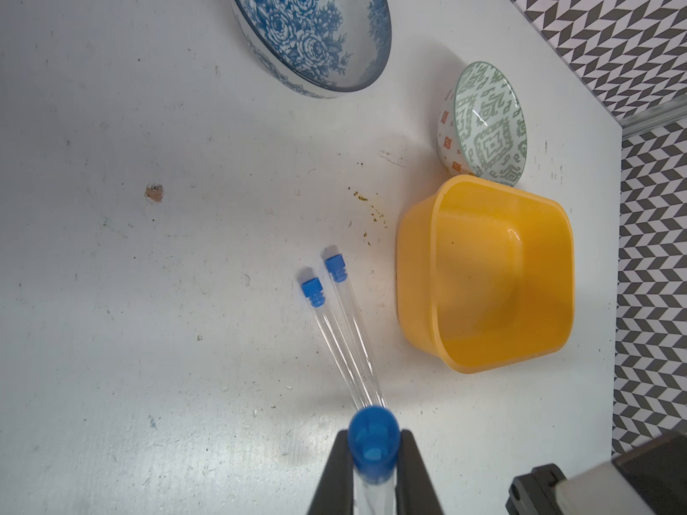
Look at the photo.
Measure the straight-line distance from the yellow tub at [414, 286] to the green-patterned bowl at [485, 125]. In centimeters, please. Reply in plain English.
Answer:
Approximately 21.7 centimeters.
Which is farther from the spot the photo was taken from, the yellow tub at [414, 286] or the surface at [75, 154]? Reply in plain English.
Answer:
I'd go with the yellow tub at [414, 286].
i need the depth for the blue floral bowl at [314, 39]
In centimeters, please. Reply in plain English.
Answer:
I'd estimate 24.6 centimeters.
So which is further, the surface at [618, 384] or the green-patterned bowl at [485, 125]? Reply in plain English.
Answer:
The surface at [618, 384] is farther.
Is the surface at [284, 136] in front of the white table at [101, 312], as seen from the camera?
Answer:
no
Is the surface at [679, 58] nearer the camera than the surface at [505, 103], or is it the reverse? Reply in plain English.
Answer:
The surface at [505, 103] sits closer.
Estimate how far from the lens the surface at [466, 377] is. In centimeters, please. Reply in plain English.
Answer:
Its depth is about 34.4 centimeters.
